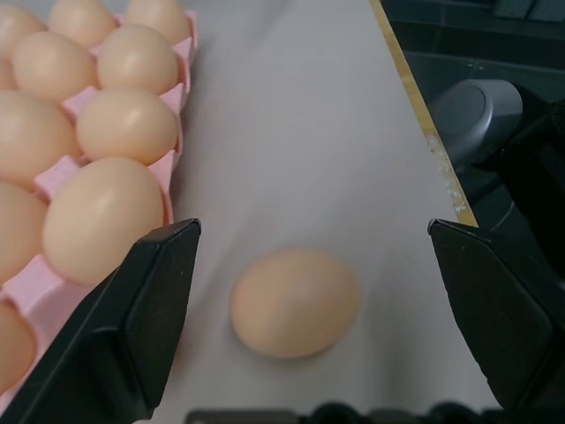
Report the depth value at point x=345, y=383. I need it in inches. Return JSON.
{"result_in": 4.8}

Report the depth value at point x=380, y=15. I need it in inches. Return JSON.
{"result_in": 9.9}

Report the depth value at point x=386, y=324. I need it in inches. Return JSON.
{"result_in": 5.2}

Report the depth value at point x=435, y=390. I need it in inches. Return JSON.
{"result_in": 4.7}

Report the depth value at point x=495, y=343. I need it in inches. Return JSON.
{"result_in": 2.8}

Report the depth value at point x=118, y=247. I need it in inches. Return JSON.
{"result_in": 4.7}

